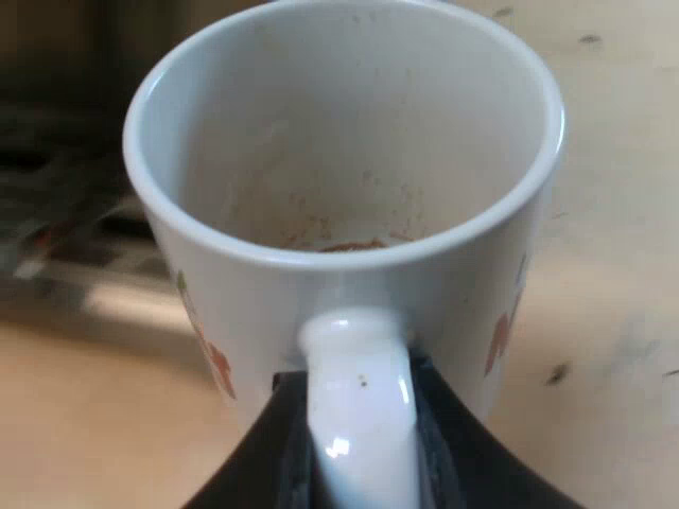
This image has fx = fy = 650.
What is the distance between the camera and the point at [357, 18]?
Around 5.7 in

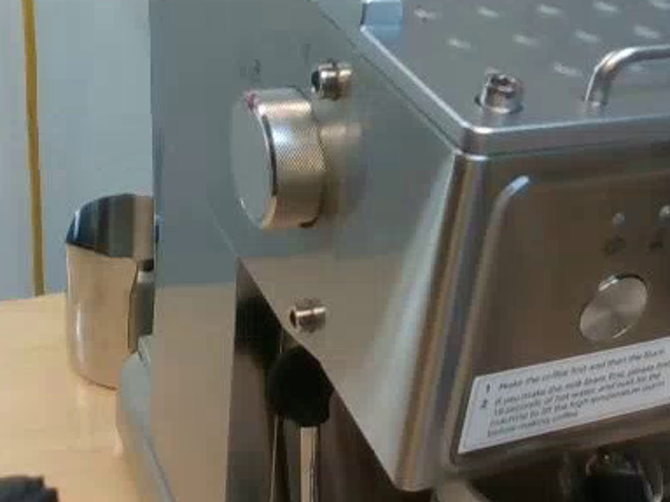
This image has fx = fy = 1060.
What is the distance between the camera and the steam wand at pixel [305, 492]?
Around 15.2 in

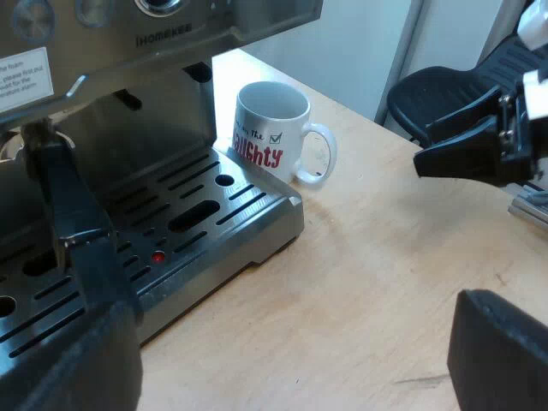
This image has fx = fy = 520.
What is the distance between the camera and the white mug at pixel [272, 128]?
Around 20.9 in

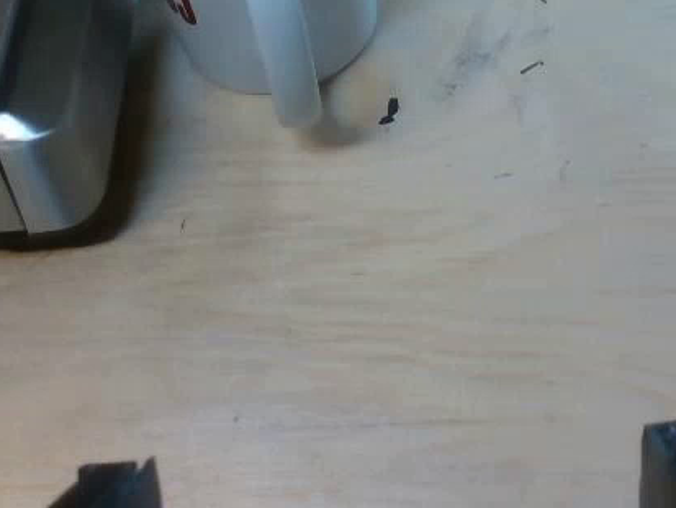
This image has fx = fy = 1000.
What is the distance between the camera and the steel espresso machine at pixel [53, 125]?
Around 12.9 in

